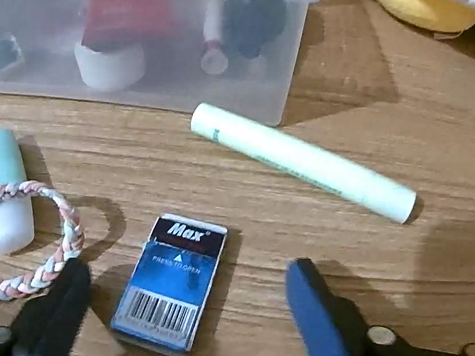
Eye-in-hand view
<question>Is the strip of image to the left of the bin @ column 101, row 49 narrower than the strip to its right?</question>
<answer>yes</answer>
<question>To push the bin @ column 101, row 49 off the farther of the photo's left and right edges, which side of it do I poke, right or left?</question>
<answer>left</answer>
